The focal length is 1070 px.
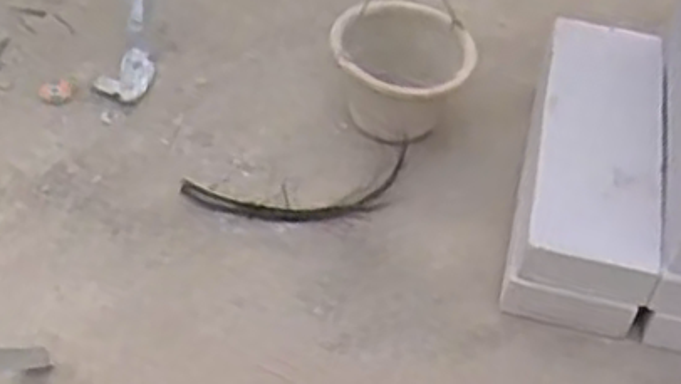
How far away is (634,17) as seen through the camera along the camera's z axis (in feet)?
8.021

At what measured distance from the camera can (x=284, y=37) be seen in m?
2.186

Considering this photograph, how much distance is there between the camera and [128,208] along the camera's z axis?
184.1cm

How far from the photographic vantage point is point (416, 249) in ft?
5.960

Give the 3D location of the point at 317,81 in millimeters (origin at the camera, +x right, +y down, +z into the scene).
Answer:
(-45, -212, 2094)

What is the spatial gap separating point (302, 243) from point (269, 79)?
0.424m

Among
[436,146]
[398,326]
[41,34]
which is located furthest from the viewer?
[41,34]

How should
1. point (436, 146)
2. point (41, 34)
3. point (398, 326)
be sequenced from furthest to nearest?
point (41, 34) > point (436, 146) > point (398, 326)

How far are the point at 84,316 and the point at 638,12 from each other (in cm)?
145.0

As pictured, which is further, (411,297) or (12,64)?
(12,64)

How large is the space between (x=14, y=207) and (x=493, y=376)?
85.8 cm

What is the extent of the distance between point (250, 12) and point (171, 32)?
181 millimetres

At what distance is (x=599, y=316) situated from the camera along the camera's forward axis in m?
1.715

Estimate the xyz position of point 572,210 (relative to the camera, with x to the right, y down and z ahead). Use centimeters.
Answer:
(37.6, 3.2, 175.4)

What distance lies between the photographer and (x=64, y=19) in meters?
2.223

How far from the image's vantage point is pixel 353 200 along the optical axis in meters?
1.876

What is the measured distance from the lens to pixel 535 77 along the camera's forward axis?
85.03 inches

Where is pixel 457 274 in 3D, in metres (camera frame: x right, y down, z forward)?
(0.194, 0.138, 1.789)

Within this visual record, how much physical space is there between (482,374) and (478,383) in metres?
0.017

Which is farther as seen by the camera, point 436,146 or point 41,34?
point 41,34

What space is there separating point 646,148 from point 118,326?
0.923 metres

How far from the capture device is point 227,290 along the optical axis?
5.608ft
